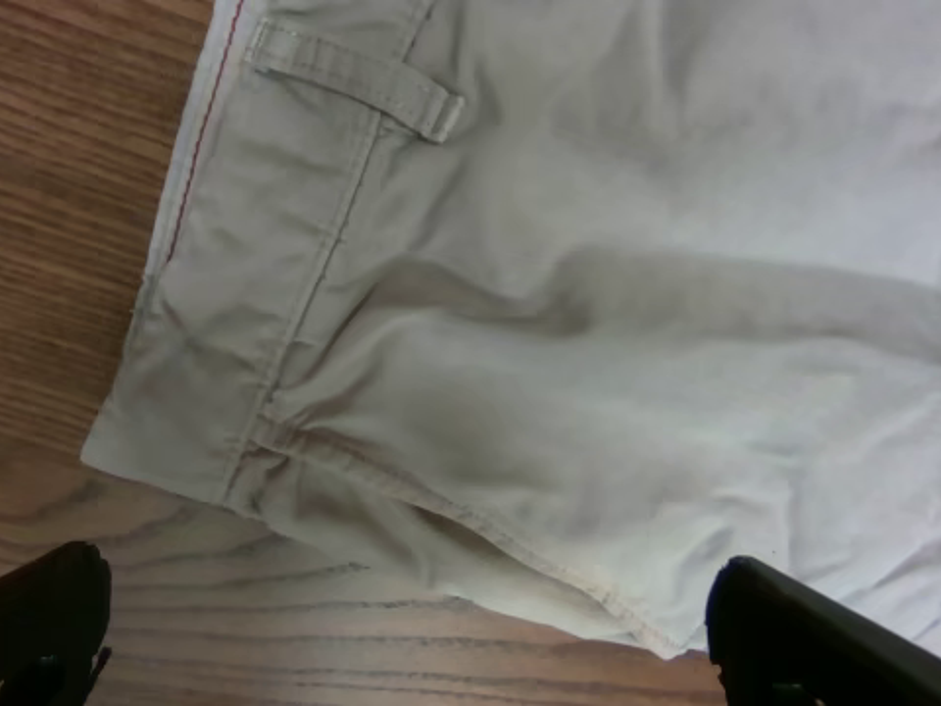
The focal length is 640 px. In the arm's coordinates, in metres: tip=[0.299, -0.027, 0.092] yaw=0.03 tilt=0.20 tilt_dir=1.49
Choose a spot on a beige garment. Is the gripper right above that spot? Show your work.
Beige garment: at (583, 334)
Going straight down, the gripper lands at: (405, 399)
Offset right in the picture ≈ 0.051 m
Offset up in the picture ≈ 0.016 m
Picture right, in the arm's axes = (cos(yaw), sin(yaw)) = (cos(0.03), sin(0.03)) = (1.000, 0.030)
Picture up, in the arm's axes = (-sin(yaw), cos(yaw)) = (-0.030, 1.000)
Move = offset right × picture right + offset up × picture up = 0.051 × (1.000, 0.030) + 0.016 × (-0.030, 1.000) = (0.051, 0.018) m
Goal = tip + move = (0.299, -0.027) + (0.051, 0.018) = (0.350, -0.009) m
Distance to move = √(0.051² + 0.018²) = 0.054 m
Lined up (within 0.02 m)? 0.054 ≥ 0.02, so no
